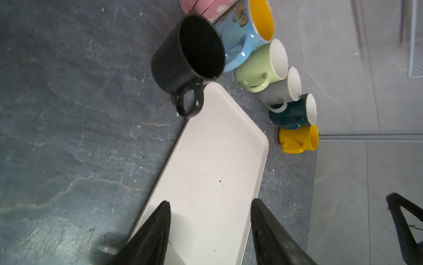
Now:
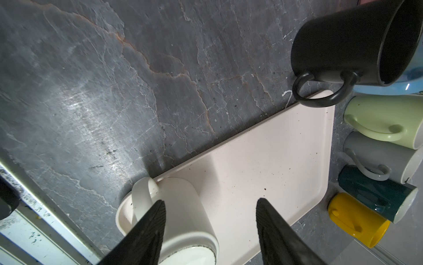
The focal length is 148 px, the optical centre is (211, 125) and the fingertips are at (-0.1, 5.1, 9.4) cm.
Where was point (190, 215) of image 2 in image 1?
out of view
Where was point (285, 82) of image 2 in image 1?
[172, 105]
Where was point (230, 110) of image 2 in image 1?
[142, 163]
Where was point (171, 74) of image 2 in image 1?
[63, 190]
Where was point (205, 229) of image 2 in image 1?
out of view
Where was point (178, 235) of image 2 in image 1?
out of view
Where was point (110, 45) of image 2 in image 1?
out of view
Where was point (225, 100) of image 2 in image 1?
[131, 161]
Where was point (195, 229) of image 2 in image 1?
out of view
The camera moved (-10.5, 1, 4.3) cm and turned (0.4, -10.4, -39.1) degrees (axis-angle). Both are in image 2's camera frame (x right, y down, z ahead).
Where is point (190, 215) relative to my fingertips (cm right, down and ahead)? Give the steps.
Same point in image 1: out of view, so can't triangulate
Estimated depth ≈ 14.2 cm
Right of the camera ≈ -2.1 cm
Down from the camera ≈ 8.0 cm
From the fingertips = (right, down, depth) - fingertips = (-2.1, 8.0, 14.2) - (-0.1, 5.1, 9.4) = (-2.0, 2.9, 4.8) cm
Between the fingers? no
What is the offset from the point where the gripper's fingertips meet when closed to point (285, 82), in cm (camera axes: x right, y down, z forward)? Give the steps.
Same point in image 1: (172, 105)
Lens distortion: small
With the camera's turn undone = (172, 105) rotated by (-0.4, 10.4, 39.1) degrees = (218, 95)
Shift in x = 218 - 285 = -67 px
Pixels from centre = 218 - 211 = 7 px
Depth = (focal length · move right - pixels from centre · move ahead) / shift = (148 · (-10.5) - 7 · 4.3) / (-67) = (-1554 - 30.1) / (-67) = -1584.1 / (-67) = 23.6 cm
Right of the camera ≈ 11.8 cm
Down from the camera ≈ -6.4 cm
From the fingertips = (right, down, depth) - fingertips = (11.8, -6.4, 23.6) - (-0.1, 5.1, 9.4) = (11.9, -11.5, 14.2) cm
Between the fingers? no
